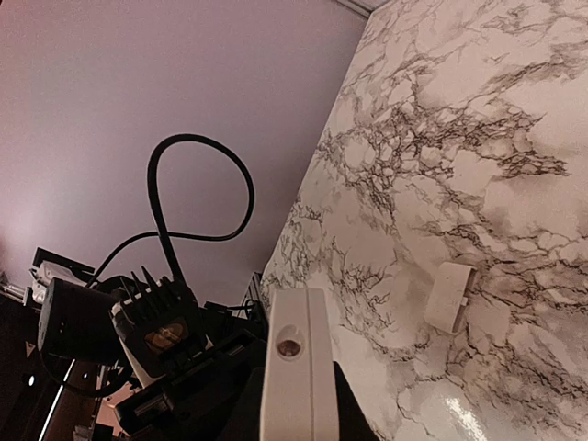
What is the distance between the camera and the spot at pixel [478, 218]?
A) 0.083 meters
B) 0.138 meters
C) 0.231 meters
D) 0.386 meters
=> C
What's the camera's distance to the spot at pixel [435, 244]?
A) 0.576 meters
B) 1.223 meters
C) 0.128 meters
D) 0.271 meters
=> D
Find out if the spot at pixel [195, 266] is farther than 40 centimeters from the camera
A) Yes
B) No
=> A
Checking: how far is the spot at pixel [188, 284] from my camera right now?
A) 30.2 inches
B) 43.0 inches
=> A
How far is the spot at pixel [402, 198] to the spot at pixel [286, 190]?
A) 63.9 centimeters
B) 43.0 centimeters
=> B
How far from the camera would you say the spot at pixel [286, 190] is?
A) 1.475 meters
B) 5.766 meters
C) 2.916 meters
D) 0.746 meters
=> D
